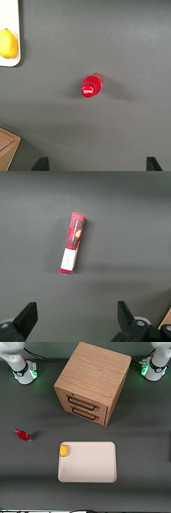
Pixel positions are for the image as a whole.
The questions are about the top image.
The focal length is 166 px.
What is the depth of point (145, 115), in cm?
57.0
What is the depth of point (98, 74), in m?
0.53
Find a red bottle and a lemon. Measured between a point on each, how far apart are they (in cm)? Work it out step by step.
Red bottle: pixel (90, 86), depth ≈ 36.3 cm
Lemon: pixel (6, 42), depth ≈ 46.6 cm
Offset across the image ≈ 28.2 cm
Depth offset = 46.6 − 36.3 = 10.3 cm
Distance = √(offset across the image² + depth offset²) = √(28.2² + 10.3²) = 30.0 cm
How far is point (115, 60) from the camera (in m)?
0.52
